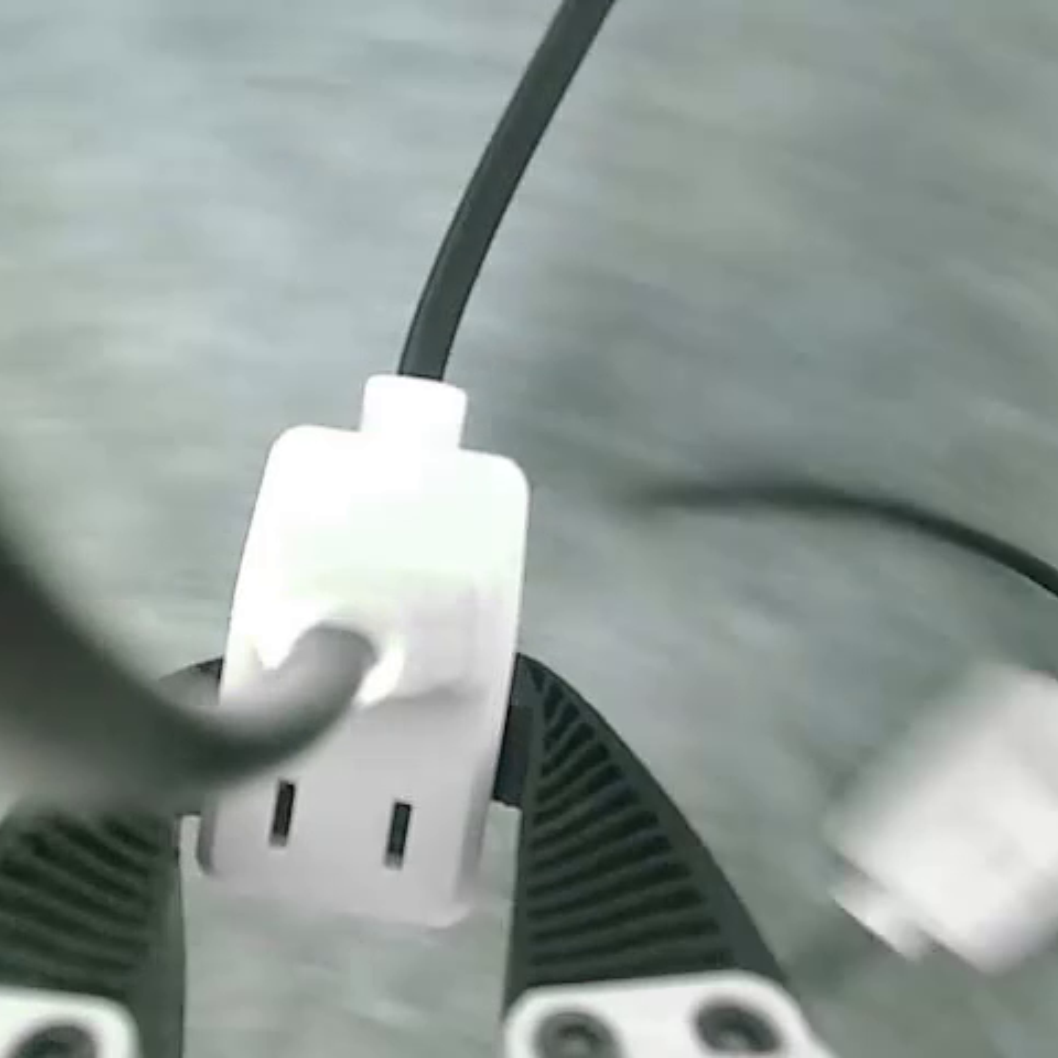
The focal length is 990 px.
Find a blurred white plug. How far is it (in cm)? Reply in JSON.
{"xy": [957, 847], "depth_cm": 18.0}
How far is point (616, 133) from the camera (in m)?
0.184
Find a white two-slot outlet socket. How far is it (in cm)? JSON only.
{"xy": [389, 554], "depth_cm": 11.0}
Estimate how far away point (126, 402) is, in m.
0.191
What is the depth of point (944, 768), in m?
0.191
